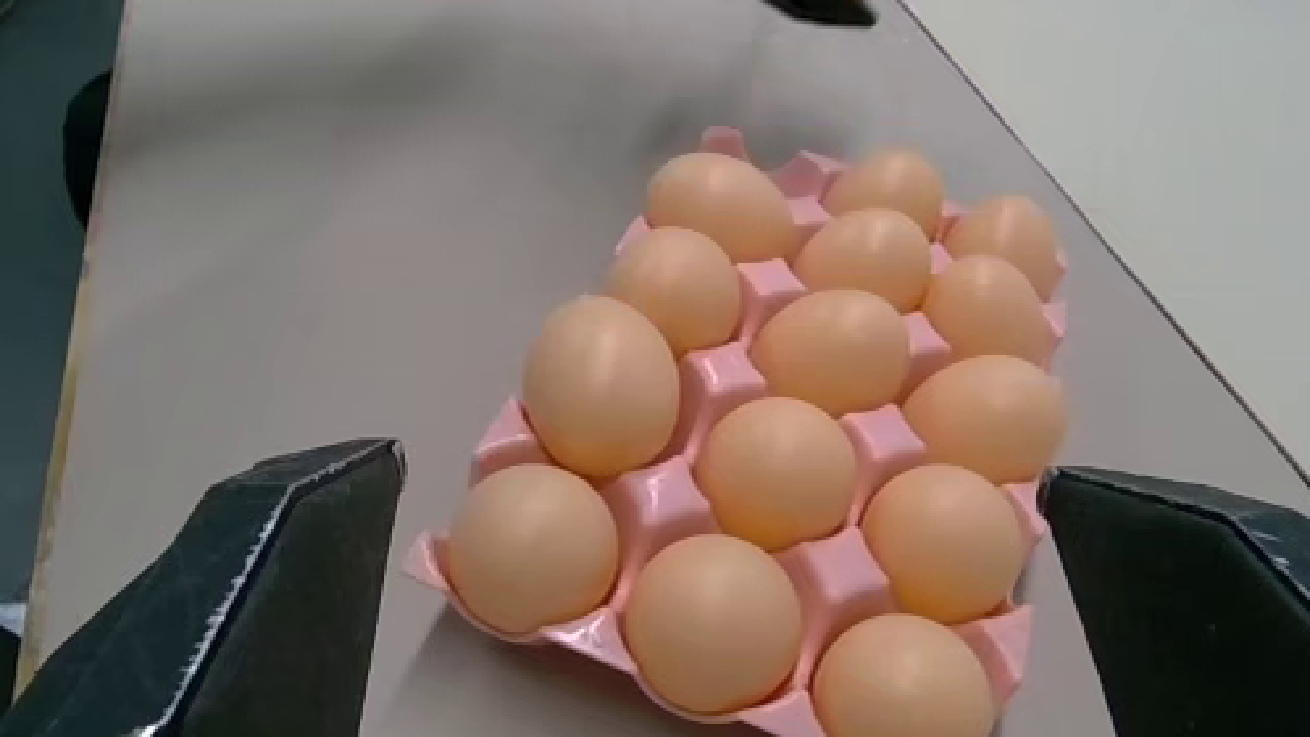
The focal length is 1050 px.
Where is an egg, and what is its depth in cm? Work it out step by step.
Position in the image: (711, 619)
Opposite edges: (684, 540), (740, 707)
Apparent size = sqrt((740 - 684)**2 + (707 - 540)**2) = 176 px
Actual size ~ 3.8 cm
Depth = focal length * actual size / apparent size = 1050 * 3.8 / 176 = 22.7 cm
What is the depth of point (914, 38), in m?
0.55
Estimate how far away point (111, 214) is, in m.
0.34
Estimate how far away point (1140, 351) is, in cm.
38.4
